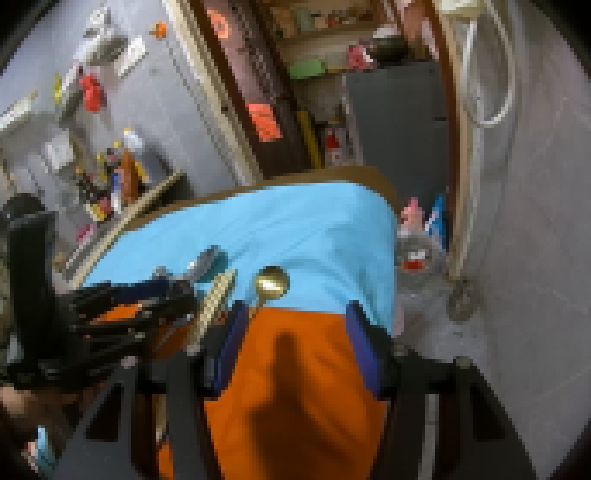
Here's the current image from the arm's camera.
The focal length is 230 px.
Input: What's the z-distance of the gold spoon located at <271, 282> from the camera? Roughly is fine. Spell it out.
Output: one hundred seventy-seven millimetres
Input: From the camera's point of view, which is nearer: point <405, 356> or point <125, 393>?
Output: point <125, 393>
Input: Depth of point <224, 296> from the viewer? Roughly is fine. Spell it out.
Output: one hundred ninety millimetres
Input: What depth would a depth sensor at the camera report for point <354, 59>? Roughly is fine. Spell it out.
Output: one thousand thirty-eight millimetres
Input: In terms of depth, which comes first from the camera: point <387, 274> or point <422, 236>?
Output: point <387, 274>
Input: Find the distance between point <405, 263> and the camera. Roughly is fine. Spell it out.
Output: nine hundred eleven millimetres
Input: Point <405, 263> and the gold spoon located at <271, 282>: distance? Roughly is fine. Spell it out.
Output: eight hundred ninety-three millimetres
